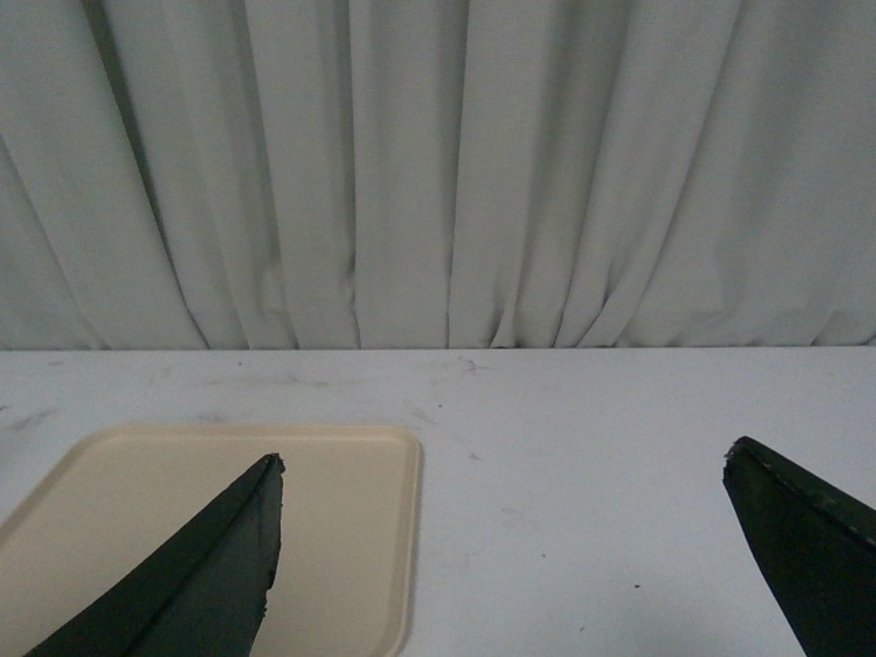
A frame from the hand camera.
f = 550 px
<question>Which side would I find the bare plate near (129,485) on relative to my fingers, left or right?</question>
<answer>left</answer>
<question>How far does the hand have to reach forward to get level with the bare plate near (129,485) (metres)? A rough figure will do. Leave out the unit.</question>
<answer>0.25</answer>
